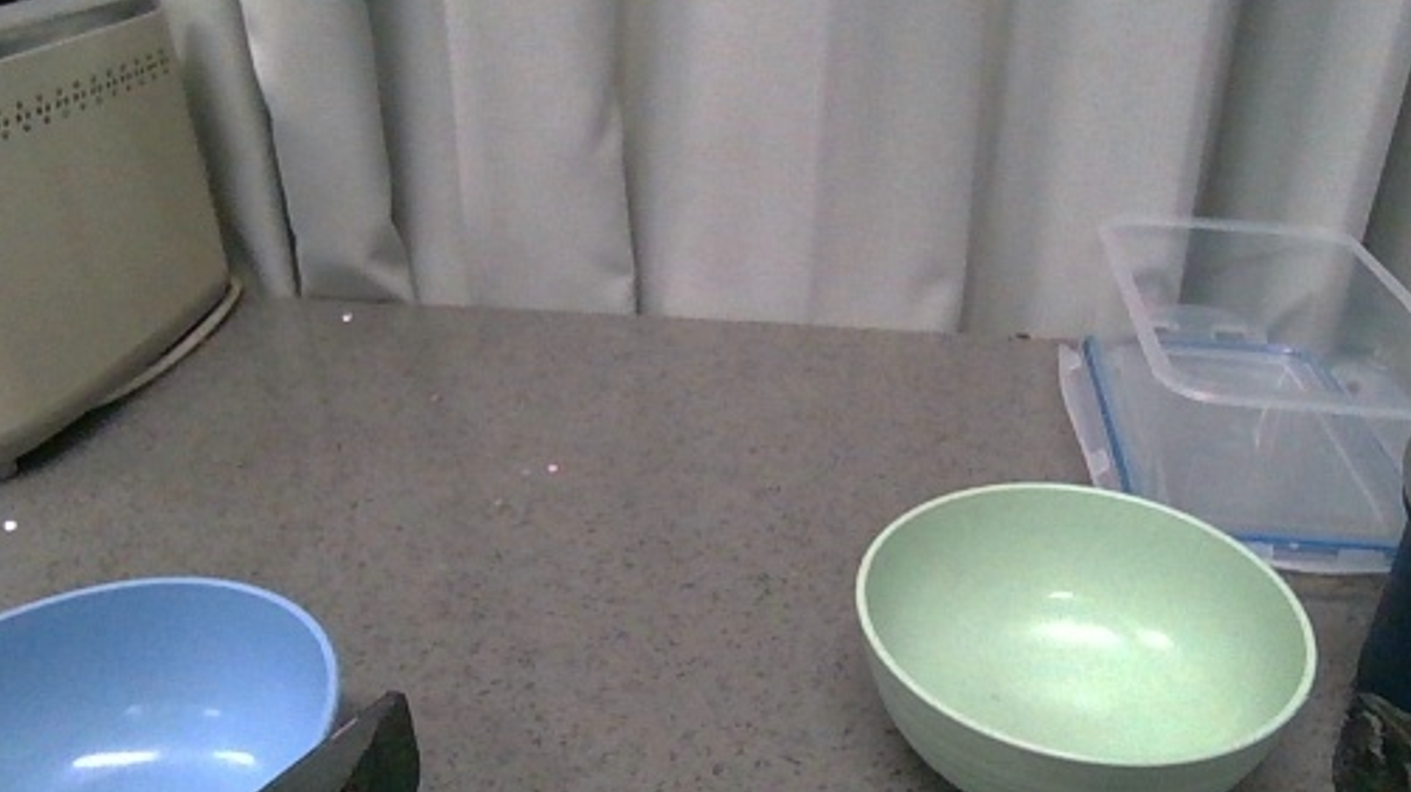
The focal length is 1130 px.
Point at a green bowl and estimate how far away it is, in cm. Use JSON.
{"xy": [1088, 655], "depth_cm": 39.6}
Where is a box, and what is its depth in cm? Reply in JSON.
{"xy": [1232, 421], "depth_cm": 43.8}
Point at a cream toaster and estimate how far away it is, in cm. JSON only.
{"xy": [38, 218], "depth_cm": 51.8}
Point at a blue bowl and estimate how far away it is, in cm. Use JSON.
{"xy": [74, 737], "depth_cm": 35.2}
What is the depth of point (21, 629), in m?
0.345
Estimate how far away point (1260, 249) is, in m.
0.630
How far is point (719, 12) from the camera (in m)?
0.584
